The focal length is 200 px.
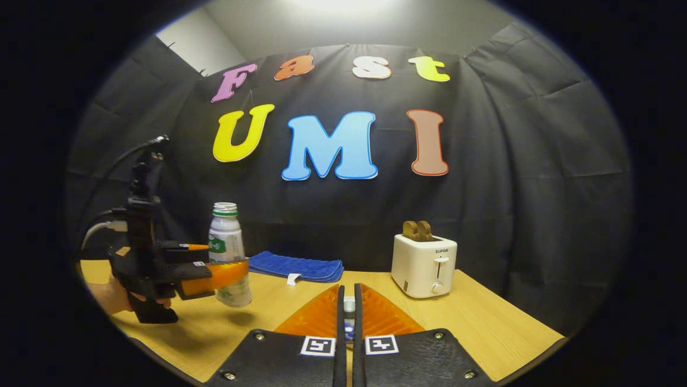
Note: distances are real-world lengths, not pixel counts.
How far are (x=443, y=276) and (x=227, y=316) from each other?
48.6 centimetres

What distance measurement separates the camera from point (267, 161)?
70.2 centimetres

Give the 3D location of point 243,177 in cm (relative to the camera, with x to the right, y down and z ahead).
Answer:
(-41.4, -8.2, 70.4)

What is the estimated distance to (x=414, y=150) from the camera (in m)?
0.658

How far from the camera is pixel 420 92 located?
70.5 centimetres

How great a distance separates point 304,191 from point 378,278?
428 mm

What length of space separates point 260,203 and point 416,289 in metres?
0.632

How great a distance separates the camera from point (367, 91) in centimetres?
73.4

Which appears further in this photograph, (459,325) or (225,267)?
(459,325)

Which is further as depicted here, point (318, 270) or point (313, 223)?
point (313, 223)

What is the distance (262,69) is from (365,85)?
69.5 centimetres

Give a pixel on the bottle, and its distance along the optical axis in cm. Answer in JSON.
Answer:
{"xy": [226, 246], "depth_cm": 22.0}

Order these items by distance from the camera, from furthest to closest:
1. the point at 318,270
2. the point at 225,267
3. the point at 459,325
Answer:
the point at 318,270 > the point at 459,325 > the point at 225,267

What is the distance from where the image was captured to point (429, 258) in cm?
37.1

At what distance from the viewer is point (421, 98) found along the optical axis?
0.697 meters

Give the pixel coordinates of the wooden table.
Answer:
(497,330)

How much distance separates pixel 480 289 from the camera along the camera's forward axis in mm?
345

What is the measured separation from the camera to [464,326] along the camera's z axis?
0.212m

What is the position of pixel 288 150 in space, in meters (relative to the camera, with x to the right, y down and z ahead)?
(-0.211, -0.190, 0.701)
